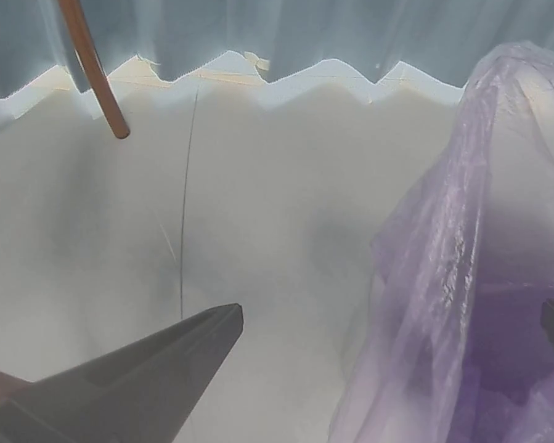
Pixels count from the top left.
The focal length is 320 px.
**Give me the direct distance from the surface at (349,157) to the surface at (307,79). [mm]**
226 millimeters

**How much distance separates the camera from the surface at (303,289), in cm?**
About 44.5 centimeters from the camera.

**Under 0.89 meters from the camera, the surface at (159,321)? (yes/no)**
Yes.

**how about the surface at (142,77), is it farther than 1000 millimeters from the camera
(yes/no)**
No.

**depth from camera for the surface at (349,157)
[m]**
Looks like 0.562 meters.

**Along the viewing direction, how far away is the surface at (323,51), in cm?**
59.0 centimeters or so.

